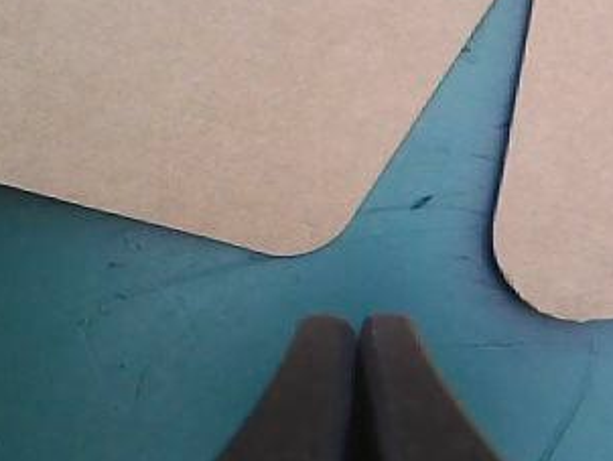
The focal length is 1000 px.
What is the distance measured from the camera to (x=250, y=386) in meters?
0.246

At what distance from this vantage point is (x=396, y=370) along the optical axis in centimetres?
10.4

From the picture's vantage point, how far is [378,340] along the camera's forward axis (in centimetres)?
11.1

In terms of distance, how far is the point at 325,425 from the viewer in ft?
0.309

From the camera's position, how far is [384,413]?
0.097m

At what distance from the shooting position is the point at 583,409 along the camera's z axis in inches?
9.47

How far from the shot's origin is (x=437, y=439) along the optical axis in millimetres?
91
